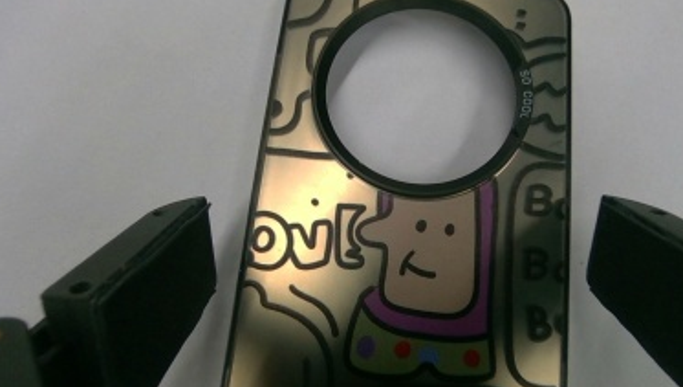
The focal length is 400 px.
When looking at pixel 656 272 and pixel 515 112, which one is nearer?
pixel 656 272

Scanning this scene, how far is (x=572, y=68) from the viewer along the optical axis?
0.344ft

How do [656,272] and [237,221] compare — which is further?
[237,221]

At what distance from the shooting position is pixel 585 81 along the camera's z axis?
0.368 feet

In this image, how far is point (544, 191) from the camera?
0.099 metres

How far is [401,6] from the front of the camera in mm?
112

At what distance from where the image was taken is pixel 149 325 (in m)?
0.068

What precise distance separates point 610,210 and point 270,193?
3.01 inches

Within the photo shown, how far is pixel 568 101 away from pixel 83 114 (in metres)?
0.137

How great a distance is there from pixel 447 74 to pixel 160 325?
3.78 inches

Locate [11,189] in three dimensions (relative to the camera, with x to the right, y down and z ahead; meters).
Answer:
(-0.093, -0.001, 0.116)

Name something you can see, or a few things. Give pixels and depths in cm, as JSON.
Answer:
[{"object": "case", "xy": [411, 235], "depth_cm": 9.8}]

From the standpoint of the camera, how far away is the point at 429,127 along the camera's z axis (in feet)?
0.369

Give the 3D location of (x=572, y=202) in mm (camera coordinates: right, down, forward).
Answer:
(64, 3, 106)

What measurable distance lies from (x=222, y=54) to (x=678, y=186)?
136 millimetres

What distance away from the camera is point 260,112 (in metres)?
0.116

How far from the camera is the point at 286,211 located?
0.330ft

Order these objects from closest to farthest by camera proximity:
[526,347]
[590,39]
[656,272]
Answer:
1. [656,272]
2. [526,347]
3. [590,39]
